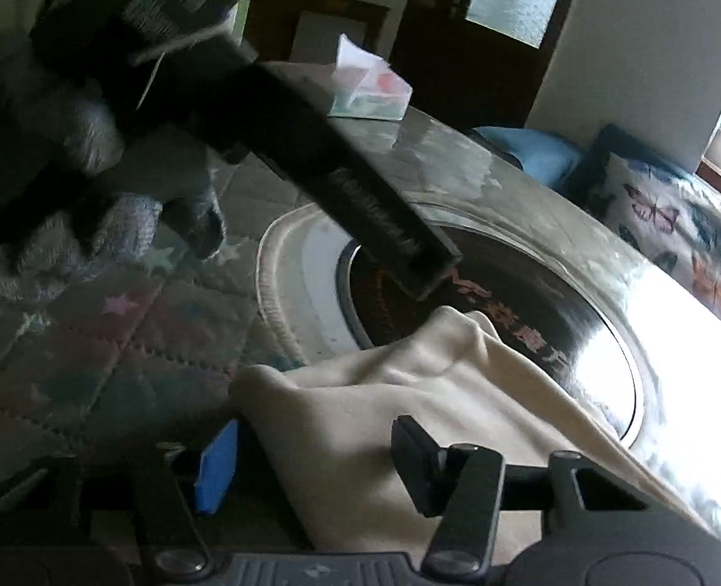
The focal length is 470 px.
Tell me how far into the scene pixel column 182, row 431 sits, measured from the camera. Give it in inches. Around 6.5 inches.
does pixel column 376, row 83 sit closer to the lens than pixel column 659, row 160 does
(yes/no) Yes.
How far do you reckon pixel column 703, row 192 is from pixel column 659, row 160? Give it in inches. Around 9.6 inches.
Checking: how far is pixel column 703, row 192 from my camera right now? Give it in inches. Around 52.1 inches.
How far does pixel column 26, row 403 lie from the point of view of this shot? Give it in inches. Around 5.8 inches.
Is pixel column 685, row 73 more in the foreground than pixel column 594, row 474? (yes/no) No.
